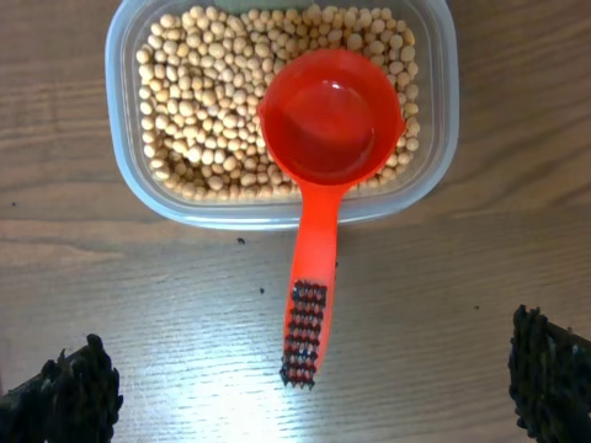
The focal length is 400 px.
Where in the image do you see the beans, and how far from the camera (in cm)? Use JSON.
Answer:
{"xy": [205, 112], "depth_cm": 20.1}

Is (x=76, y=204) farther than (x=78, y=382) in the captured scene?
Yes

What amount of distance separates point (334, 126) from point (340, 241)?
0.092 meters

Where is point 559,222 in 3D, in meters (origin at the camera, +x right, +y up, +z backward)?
(0.175, 0.000, -0.262)

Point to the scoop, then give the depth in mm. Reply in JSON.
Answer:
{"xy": [315, 240], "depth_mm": 183}

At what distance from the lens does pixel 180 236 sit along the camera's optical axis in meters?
0.260

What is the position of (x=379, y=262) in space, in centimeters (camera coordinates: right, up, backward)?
(5.6, -2.7, -26.4)

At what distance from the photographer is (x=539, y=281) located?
267mm

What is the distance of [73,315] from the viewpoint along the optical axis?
0.266 m

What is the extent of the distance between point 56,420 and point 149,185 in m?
0.125

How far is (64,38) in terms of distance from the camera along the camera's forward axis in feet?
0.801

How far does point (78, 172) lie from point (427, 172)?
8.35 inches

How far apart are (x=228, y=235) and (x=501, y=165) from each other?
183mm

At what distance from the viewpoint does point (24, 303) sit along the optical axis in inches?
10.40

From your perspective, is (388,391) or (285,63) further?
(388,391)

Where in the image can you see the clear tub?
(440, 148)

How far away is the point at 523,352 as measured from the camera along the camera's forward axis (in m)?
0.083

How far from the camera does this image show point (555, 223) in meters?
0.262

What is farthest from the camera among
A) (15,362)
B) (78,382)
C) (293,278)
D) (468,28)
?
(15,362)

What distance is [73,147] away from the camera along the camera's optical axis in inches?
9.94
